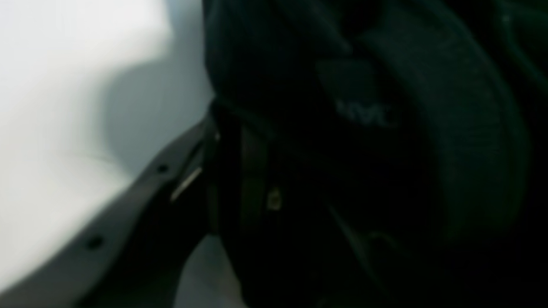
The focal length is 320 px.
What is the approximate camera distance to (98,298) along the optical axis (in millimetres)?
51

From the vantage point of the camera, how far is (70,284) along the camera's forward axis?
0.050 m

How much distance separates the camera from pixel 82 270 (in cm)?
5.3

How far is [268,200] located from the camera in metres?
0.096

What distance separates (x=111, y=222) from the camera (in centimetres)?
6.3

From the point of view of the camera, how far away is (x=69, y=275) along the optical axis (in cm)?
5.1

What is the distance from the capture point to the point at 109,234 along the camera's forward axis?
0.198ft

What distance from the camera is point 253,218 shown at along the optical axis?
9.6cm

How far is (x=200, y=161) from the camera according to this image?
88 millimetres
